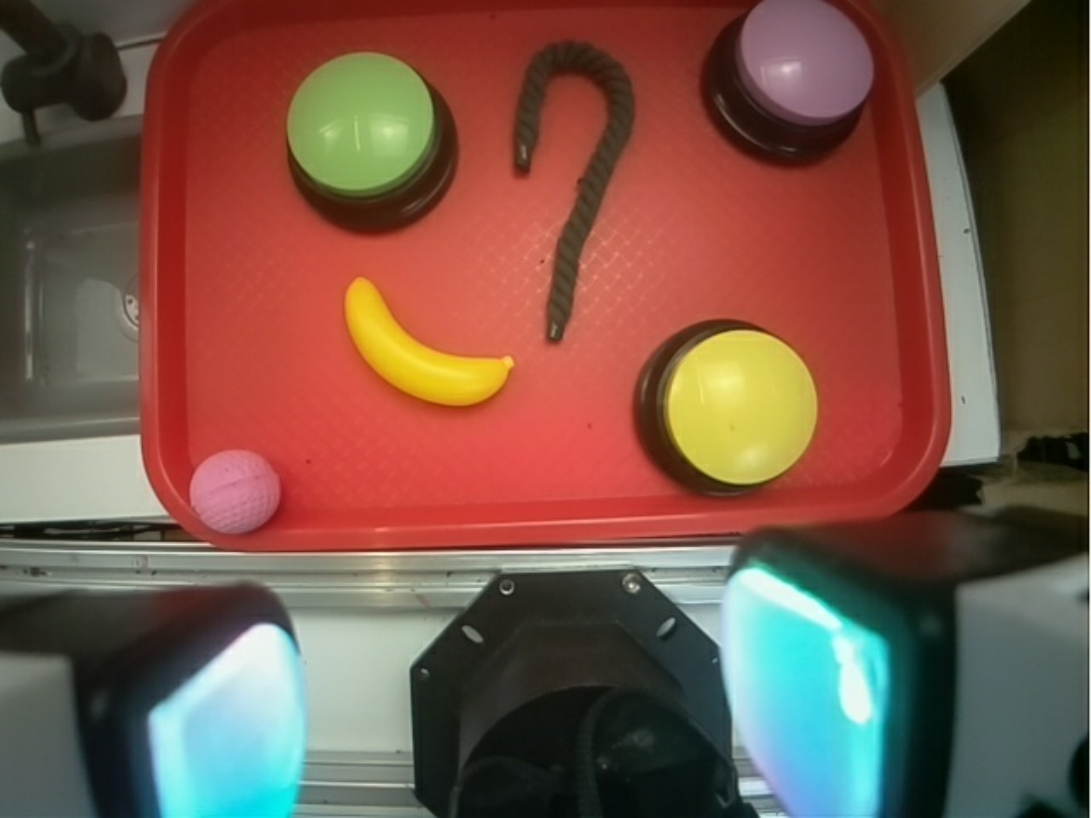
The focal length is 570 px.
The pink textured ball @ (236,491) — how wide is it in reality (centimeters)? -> Something like 4.1 cm.
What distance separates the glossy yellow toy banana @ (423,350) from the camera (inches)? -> I'd estimate 11.3 in.
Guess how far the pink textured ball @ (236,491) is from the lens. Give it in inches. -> About 10.5 in from the camera.
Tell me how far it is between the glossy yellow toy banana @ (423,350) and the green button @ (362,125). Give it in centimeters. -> Estimated: 11.2 cm.
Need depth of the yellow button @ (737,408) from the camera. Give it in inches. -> Maybe 10.3 in.
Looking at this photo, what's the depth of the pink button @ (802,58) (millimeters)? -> Estimated at 276 mm.
